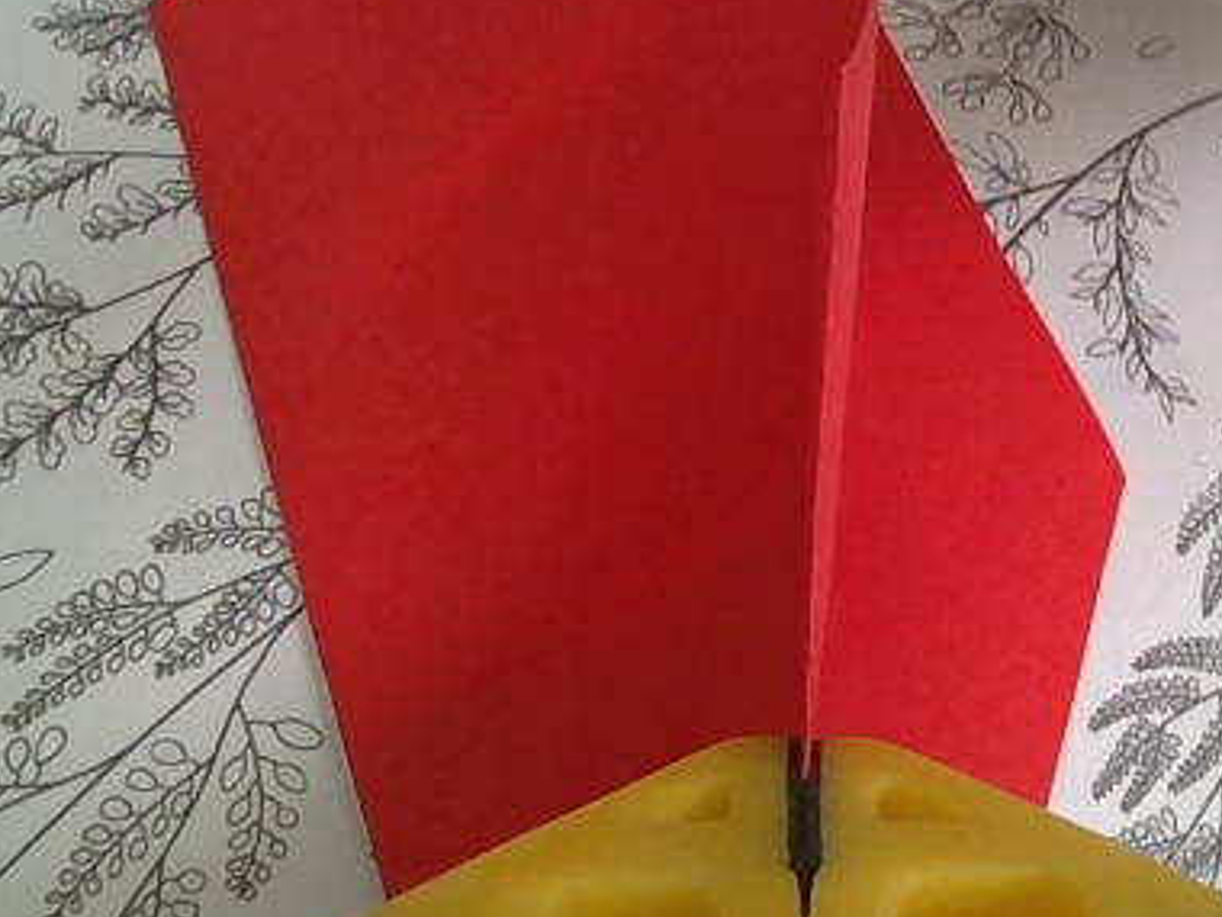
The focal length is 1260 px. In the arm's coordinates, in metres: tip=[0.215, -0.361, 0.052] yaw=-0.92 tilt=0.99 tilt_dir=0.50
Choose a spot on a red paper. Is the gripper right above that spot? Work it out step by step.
Red paper: at (644, 355)
Spot straight below the gripper: (721, 865)
Error right in the image: about -0.011 m
Error up in the image: about 0.053 m
Image right, in the arm's axes = (cos(yaw), sin(yaw)) = (cos(-0.92), sin(-0.92)) = (0.606, -0.796)
Image up, in the arm's axes = (-sin(yaw), cos(yaw)) = (0.796, 0.606)
Move = error right * image right + error up * image up = -0.011 * (0.606, -0.796) + 0.053 * (0.796, 0.606) = (0.036, 0.041) m
Goal = tip + move = (0.215, -0.361) + (0.036, 0.041) = (0.251, -0.320) m
Distance to move = sqrt(0.036^2 + 0.041^2) = 0.055 m
Lined up (within 0.02 m)? 0.055 >= 0.02, so no
